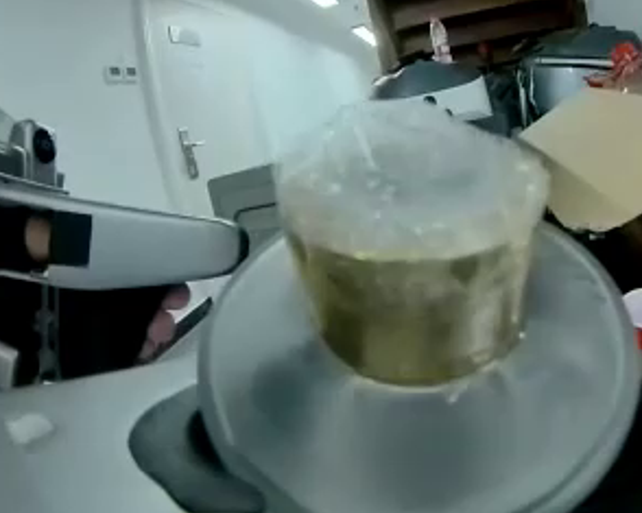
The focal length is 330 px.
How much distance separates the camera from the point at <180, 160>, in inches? The depth is 81.5 inches.
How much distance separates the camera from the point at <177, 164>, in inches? The depth is 81.0 inches.
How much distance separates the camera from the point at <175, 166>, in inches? The depth is 80.5 inches.
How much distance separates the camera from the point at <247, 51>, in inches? The depth is 102.0 inches.
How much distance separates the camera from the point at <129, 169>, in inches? The depth is 70.0 inches.
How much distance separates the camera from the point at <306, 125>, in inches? The depth is 135.3 inches.
